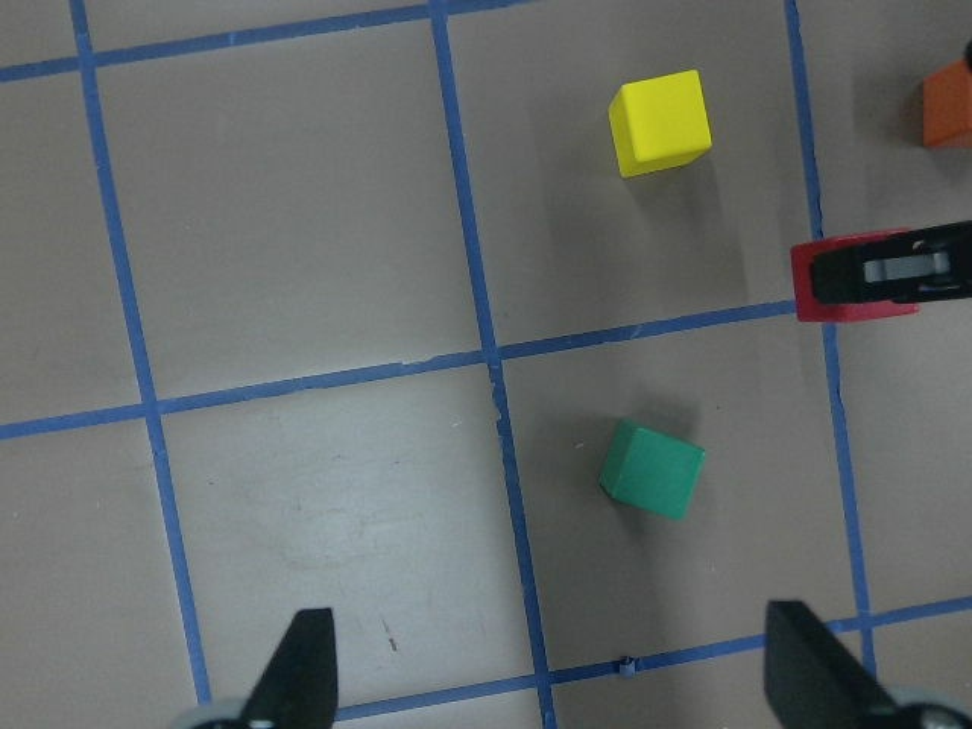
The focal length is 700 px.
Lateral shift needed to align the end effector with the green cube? Right by 8.9 centimetres.
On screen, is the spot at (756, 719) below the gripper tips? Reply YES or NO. YES.
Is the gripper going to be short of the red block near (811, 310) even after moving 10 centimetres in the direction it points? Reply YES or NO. YES.
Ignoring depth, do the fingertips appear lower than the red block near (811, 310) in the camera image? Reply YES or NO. YES.
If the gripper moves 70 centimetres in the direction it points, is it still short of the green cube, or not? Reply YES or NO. NO.
